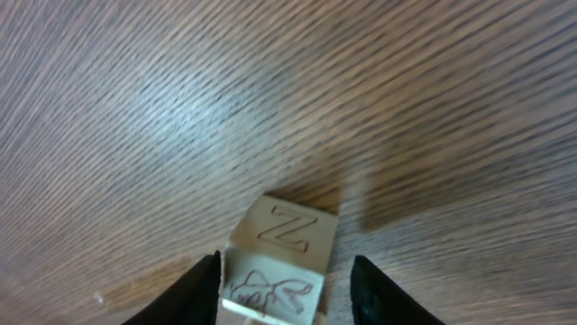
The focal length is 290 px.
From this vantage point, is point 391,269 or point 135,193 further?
point 135,193

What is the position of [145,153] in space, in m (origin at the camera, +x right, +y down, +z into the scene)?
(-0.058, -0.004, 0.121)

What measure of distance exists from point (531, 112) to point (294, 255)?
75 millimetres

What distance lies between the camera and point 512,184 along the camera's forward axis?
0.084 meters

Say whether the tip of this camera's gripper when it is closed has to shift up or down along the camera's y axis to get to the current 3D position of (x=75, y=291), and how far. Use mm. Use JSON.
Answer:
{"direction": "down", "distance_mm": 46}

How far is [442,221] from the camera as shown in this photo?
0.095 metres

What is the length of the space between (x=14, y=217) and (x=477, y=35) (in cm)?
23.6

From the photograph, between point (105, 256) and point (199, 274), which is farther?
point (105, 256)

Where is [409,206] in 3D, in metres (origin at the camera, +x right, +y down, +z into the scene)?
(0.041, 0.015, 0.096)

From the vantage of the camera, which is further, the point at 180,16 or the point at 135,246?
the point at 135,246

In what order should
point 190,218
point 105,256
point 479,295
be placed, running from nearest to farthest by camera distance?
point 479,295 → point 190,218 → point 105,256

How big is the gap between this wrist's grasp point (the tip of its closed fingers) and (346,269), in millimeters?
31

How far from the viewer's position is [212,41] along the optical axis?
0.094 m

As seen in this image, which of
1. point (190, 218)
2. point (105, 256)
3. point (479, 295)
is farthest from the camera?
point (105, 256)

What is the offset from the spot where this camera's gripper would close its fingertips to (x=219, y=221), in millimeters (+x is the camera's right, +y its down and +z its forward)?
(-28, -10, 28)

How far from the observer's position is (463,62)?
76 mm

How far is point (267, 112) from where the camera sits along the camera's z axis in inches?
3.85

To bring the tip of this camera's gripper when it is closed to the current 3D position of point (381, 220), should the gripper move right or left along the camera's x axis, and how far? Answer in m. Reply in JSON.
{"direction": "right", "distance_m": 0.033}

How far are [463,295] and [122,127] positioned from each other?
145 mm

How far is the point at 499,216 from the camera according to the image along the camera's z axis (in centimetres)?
8.9

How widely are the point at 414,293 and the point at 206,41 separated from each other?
11.6 cm

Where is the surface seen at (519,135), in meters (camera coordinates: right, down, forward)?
(0.064, -0.007, 0.079)

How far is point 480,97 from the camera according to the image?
7.8cm

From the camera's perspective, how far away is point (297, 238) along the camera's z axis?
93 millimetres

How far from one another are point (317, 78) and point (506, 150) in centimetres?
5.7

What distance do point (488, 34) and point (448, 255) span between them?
0.069m

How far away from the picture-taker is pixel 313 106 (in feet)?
0.303
